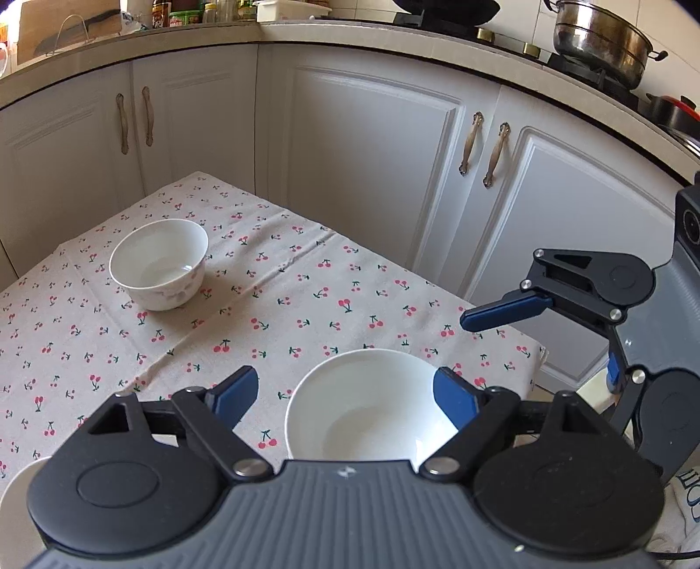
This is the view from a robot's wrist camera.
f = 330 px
The surface at <485, 324> is how far from the camera? (in inches) Roughly is fine. Reply in plain English.
By my estimate, the surface at <485, 324> is 7in from the camera.
Which is nearer in depth, the surface at <186, 477> or the surface at <98, 200>? Reply in plain English.
Of the surface at <186, 477> and the surface at <98, 200>, the shallower in depth is the surface at <186, 477>.
The surface at <596, 158> — depth? (in inches) Roughly is fine. Reply in plain English.
The camera is separated from the surface at <596, 158> by 17in.
What's the z-distance of the surface at <350, 470> from the camera? (in inches) Roughly is fine. Reply in plain English.
In camera coordinates, the surface at <350, 470> has a depth of 2in.
What's the distance from my viewpoint to the surface at <254, 283>? (in inches) Roughly is fine. Reply in plain English.
Measured from the camera, the surface at <254, 283> is 13in away.
depth from camera for the surface at <539, 481>
(in inches) Roughly is fine. Reply in plain English.
From where the picture was taken, the surface at <539, 481> is about 2in away.
What is the distance between the surface at <98, 200> and the surface at <485, 324>, measured point to point? (in inches) Roughly is fine. Reply in plain English.
Going straight from the surface at <98, 200> to the surface at <485, 324> covers 30in.
